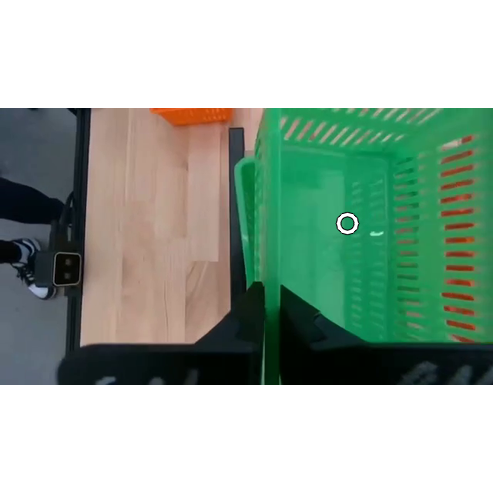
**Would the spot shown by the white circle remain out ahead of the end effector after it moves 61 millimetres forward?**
Yes.

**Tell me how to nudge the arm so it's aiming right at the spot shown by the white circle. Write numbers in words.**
Seventy-three millimetres right, three millimetres up.

